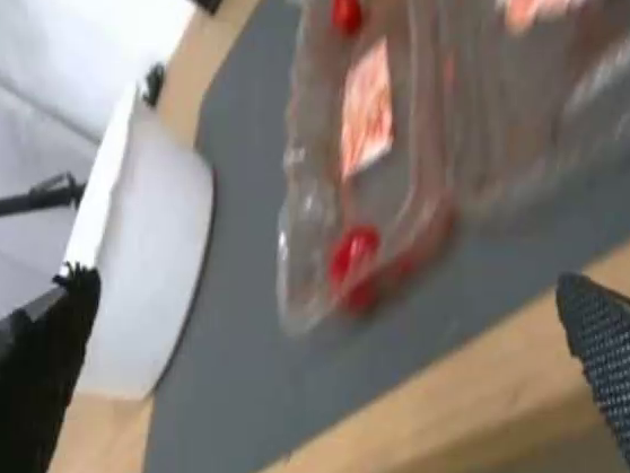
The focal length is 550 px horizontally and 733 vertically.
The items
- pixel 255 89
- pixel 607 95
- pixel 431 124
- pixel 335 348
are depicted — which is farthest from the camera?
pixel 255 89

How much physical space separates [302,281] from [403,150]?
70 millimetres

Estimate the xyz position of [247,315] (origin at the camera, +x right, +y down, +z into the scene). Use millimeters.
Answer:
(-47, 40, 376)

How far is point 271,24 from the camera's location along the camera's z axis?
0.526m

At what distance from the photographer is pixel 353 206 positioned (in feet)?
0.934

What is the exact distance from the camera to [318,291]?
0.267 meters

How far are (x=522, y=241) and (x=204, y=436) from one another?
251 millimetres

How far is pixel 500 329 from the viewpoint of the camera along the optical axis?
7.88 inches

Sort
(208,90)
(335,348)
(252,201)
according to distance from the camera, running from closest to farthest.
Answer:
(335,348) < (252,201) < (208,90)

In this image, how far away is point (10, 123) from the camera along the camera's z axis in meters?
1.014

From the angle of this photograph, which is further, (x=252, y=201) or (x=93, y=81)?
(x=93, y=81)

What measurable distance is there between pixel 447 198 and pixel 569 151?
0.044 m

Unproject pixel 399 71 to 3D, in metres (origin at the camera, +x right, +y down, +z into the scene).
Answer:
(0.044, -0.066, 0.302)

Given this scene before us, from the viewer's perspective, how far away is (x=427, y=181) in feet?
0.726

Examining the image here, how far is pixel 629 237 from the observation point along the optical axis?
173 mm

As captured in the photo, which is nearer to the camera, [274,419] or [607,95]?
[607,95]

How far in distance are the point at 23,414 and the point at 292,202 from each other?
211 mm

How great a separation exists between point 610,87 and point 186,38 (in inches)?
30.83

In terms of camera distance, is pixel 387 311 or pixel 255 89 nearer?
pixel 387 311

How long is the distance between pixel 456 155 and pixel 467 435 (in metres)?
0.083

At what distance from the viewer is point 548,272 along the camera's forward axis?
0.629 ft

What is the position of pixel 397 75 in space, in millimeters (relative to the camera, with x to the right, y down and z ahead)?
(43, -65, 302)

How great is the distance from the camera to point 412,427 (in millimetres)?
221
